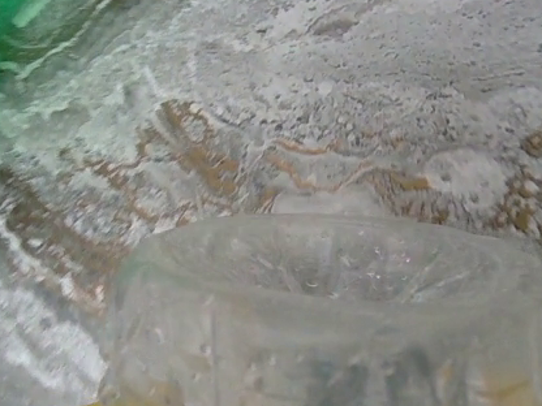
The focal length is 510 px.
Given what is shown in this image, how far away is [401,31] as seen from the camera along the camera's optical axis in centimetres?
11.0

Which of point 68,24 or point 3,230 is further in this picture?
point 3,230

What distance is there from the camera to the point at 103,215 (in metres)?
0.153

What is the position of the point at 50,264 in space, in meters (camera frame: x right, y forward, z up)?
(-0.068, 0.164, -0.019)

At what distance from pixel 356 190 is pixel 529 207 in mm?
38

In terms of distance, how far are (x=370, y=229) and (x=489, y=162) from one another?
30mm

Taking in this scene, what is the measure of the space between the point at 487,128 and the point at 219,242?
70 mm

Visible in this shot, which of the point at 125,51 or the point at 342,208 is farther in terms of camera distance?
the point at 125,51

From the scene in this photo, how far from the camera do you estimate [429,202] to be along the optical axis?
4.38 inches

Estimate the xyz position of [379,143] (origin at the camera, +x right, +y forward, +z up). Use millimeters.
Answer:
(25, 115, 14)

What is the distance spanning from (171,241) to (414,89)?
0.074 metres

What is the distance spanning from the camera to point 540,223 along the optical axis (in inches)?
3.98

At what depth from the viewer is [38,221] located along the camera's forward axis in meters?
0.165

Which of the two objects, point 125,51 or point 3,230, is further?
point 3,230

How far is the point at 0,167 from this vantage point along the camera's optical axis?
169mm

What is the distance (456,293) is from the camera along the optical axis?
0.104 meters

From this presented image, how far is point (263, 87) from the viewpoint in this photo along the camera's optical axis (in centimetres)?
12.6
